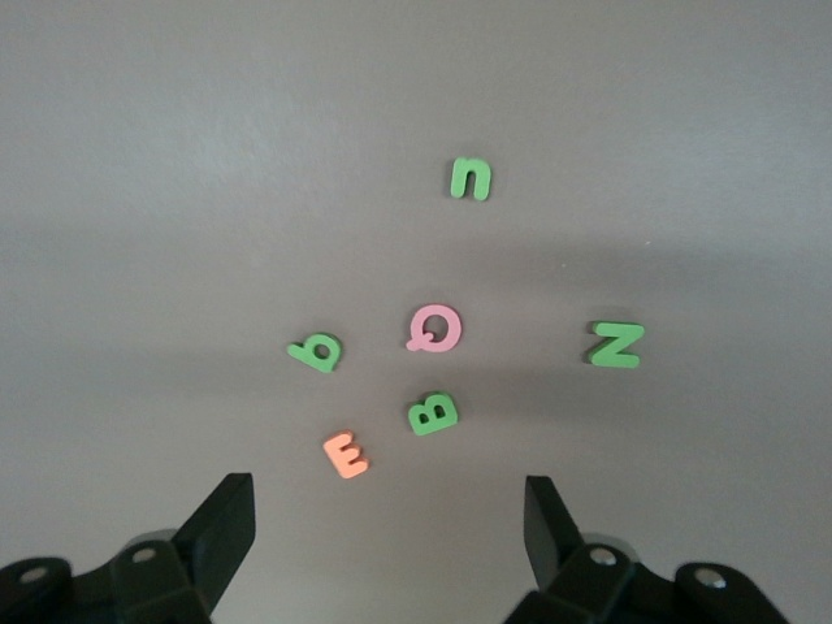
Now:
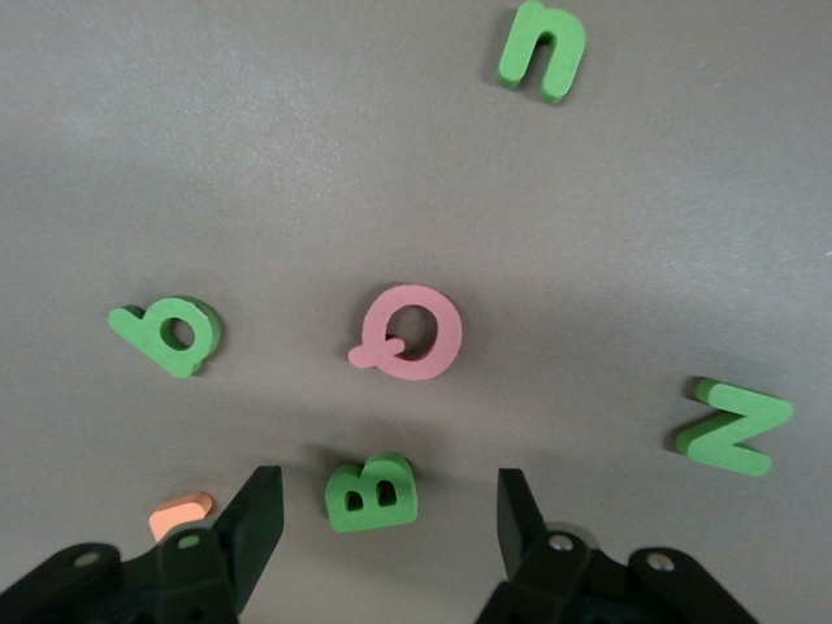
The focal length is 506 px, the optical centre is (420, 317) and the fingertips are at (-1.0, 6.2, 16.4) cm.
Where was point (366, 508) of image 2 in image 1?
[431, 420]
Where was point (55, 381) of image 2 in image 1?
[264, 386]
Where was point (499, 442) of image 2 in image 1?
[494, 375]
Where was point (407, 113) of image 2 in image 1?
[410, 220]
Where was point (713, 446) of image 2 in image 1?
[605, 356]
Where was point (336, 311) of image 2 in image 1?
[396, 324]
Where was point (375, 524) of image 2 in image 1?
[436, 428]
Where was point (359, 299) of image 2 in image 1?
[406, 316]
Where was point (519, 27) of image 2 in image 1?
[456, 171]
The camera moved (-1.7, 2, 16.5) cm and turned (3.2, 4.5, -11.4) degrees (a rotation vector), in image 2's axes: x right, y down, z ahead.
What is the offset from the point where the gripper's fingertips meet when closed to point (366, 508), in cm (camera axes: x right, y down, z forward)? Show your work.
Match in image 1: (431, 420)
Lens distortion: small
Without the rotation = (431, 420) rotated by (-3.2, -4.5, 11.4) degrees = (368, 446)
Shift in y = 446 − 508 = -62 px
Pixels from centre = 446 − 317 = 129 px
Depth = (focal length × move down − pixels from centre × move ahead) ÷ shift = (506 × 2 − 129 × 16.5) ÷ (-62) = (1012 − 2128.5) ÷ (-62) = -1116.5 ÷ (-62) = 18.0 cm
Right of the camera = (x − centre x) × depth ÷ focal length = (366 − 420) × 18.0 ÷ 506 = -1.9 cm
Down from the camera = (y − centre y) × depth ÷ focal length = (508 − 317) × 18.0 ÷ 506 = 6.8 cm
From the fingertips = (right, down, depth) − fingertips = (-1.9, 6.8, 18.0) − (-1.0, 6.2, 16.4) = (-0.9, 0.6, 1.6) cm
Between the fingers? no
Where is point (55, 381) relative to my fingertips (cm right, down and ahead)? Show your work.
Match in image 1: (264, 386)
Lens distortion: small
Without the rotation = (264, 386) rotated by (-3.2, -4.5, 11.4) degrees = (204, 380)
Shift in x = 204 − 55 = 149 px
Pixels from centre = 204 − 420 = -216 px
Depth = (focal length × move right − pixels from centre × move ahead) ÷ shift = (506 × (-1.7) − (-216) × 16.5) ÷ 149 = (-860.2 − (-3564)) ÷ 149 = 2703.8 ÷ 149 = 18.1 cm
Right of the camera = (x − centre x) × depth ÷ focal length = (55 − 420) × 18.1 ÷ 506 = -13.1 cm
Down from the camera = (y − centre y) × depth ÷ focal length = (381 − 317) × 18.1 ÷ 506 = 2.3 cm
From the fingertips = (right, down, depth) − fingertips = (-13.1, 2.3, 18.1) − (-1.0, 6.2, 16.4) = (-12.1, -3.9, 1.7) cm
Between the fingers? no
